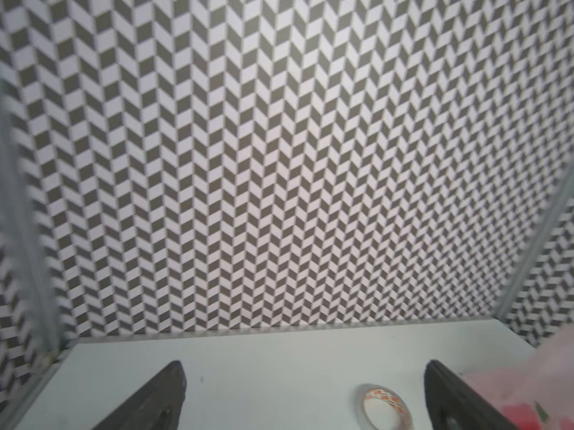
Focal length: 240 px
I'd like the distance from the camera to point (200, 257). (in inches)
In camera coordinates, point (200, 257) has a depth of 19.5 inches.
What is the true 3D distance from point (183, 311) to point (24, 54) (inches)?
In the real scene, point (183, 311) and point (24, 54) are separated by 17.8 inches, point to point.
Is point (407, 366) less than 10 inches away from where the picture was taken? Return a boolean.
false
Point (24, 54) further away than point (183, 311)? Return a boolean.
false
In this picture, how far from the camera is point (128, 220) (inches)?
The camera is separated from point (128, 220) by 17.6 inches.
